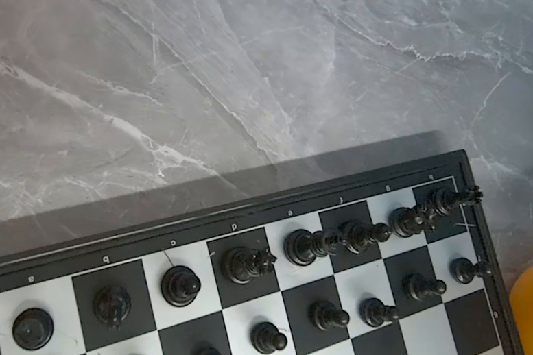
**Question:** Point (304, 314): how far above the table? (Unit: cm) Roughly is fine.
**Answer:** 2

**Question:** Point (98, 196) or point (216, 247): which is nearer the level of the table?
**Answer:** point (98, 196)

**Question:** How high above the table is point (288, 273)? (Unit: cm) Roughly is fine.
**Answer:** 2

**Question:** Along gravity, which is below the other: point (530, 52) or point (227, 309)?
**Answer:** point (530, 52)

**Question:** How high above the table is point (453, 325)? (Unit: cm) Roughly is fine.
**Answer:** 2

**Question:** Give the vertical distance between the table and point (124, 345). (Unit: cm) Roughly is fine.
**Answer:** 2

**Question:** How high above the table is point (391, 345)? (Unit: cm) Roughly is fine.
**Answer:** 2

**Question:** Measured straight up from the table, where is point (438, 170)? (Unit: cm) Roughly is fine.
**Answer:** 2

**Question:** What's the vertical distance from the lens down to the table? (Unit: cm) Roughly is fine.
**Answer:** 26

